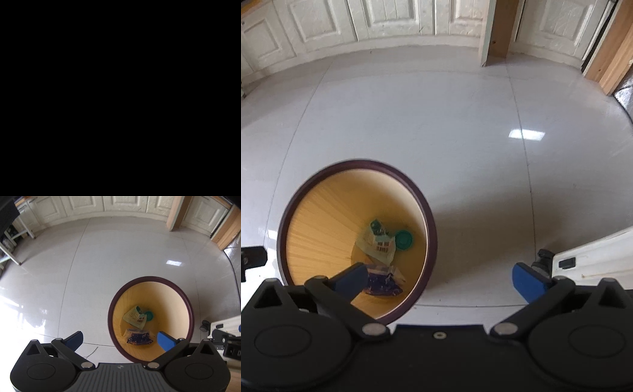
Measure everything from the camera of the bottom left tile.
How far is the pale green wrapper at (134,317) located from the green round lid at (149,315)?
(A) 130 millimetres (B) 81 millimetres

(B)

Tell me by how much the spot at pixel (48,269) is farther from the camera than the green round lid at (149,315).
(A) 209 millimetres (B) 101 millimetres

(B)

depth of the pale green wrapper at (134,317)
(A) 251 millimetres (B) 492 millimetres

(B)

